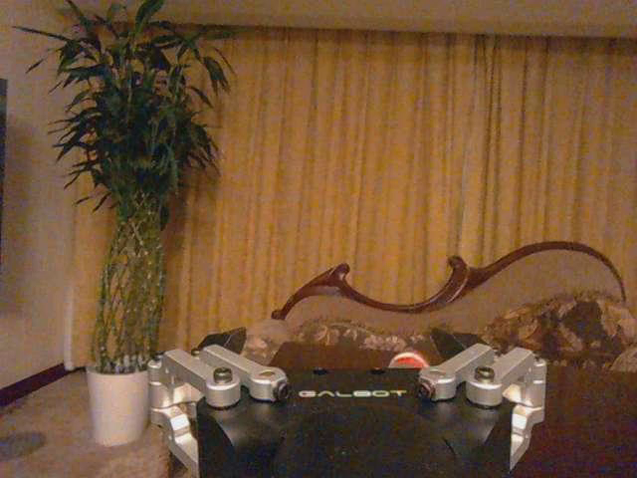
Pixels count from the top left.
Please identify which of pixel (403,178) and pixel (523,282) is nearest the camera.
Pixel (523,282)
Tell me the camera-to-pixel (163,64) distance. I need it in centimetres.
194 cm
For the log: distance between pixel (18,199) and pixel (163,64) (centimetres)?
112 cm
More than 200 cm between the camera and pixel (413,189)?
Yep
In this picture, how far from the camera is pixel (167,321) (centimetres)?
252 cm
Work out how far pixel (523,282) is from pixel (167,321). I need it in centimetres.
209 cm
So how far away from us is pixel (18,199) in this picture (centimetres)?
215 cm
